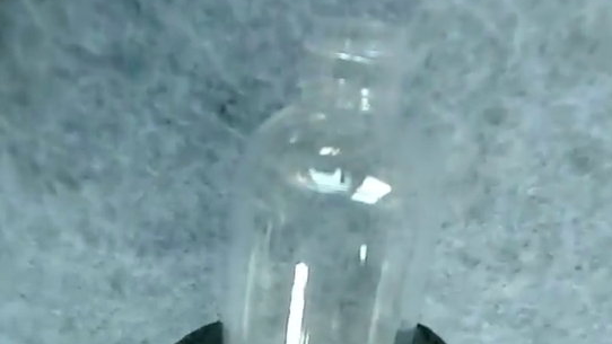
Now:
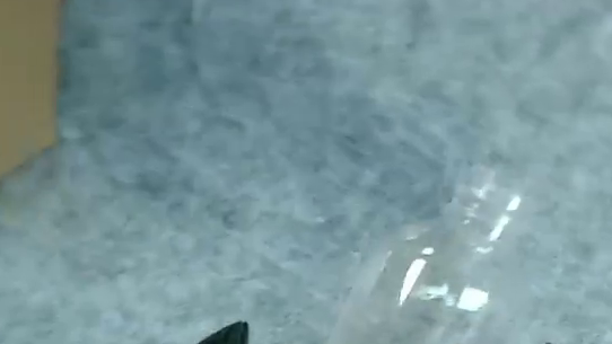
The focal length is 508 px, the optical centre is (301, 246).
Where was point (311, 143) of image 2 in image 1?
[340, 9]
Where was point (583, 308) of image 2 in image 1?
out of view
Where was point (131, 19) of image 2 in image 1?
out of view
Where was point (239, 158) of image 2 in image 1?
[246, 26]
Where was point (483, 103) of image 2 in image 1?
out of view
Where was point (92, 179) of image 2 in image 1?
[51, 48]
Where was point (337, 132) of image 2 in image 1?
out of view
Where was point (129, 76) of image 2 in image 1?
out of view
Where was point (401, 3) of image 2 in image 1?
out of view
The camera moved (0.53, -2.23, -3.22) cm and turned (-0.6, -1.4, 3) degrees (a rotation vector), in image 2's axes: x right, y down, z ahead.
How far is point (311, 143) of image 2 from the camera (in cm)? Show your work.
Match in image 1: (340, 9)
Lens distortion: small
Without the rotation = (340, 9) rotated by (0.6, 1.4, -3) degrees = (340, 0)
Disparity in y = 0 - 143 = -143 px
Pixels from centre = 0 - 246 = -246 px
Depth = (focal length * move down - pixels from centre * move ahead) / disparity = (508 * (-2.23) - (-246) * (-3.22)) / (-143) = (-1132.84 - 792.12) / (-143) = -1924.96 / (-143) = 13.5 cm
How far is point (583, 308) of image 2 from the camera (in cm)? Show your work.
Match in image 1: out of view, so can't triangulate
Depth by eye ≈ 15.3 cm
